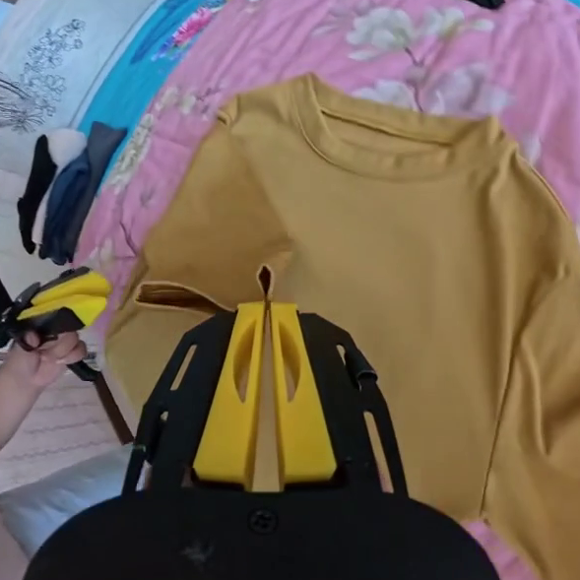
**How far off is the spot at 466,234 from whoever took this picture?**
172 mm.

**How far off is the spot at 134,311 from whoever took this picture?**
318 mm.

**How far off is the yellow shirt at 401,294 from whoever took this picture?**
189 mm.

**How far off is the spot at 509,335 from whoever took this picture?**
151 mm.

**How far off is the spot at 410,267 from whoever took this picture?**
189 mm.

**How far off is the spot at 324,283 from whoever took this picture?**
216 mm.

